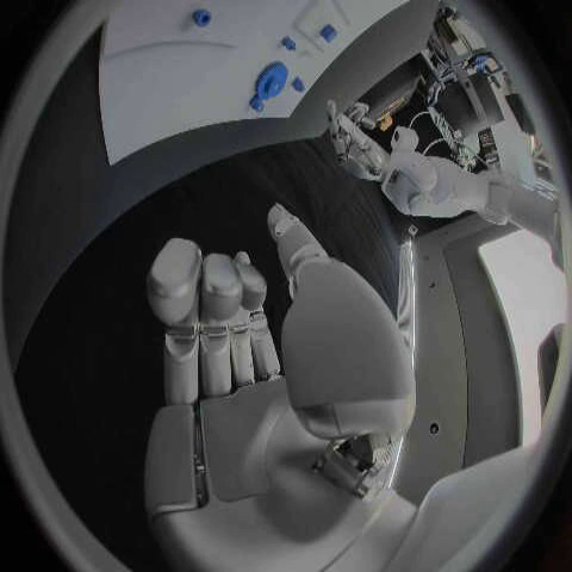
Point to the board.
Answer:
(167, 84)

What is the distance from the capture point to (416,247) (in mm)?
2320

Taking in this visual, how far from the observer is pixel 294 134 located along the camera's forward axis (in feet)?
1.54

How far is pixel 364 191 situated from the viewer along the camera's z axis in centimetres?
175.4

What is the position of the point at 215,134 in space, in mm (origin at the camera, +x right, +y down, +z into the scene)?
(-117, -217, 225)

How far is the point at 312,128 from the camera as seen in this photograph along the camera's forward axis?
1.697 ft

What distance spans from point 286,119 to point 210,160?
0.752ft

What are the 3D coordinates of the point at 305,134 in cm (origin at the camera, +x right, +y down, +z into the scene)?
(9.8, -48.3, 53.0)

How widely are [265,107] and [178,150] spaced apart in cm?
18.0

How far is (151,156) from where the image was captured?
156 millimetres

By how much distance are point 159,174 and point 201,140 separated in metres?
0.09

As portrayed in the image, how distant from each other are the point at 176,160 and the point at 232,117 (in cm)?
11.3

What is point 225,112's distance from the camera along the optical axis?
0.633 feet

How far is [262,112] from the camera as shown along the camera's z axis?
0.25 meters

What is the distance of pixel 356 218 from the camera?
1.47m
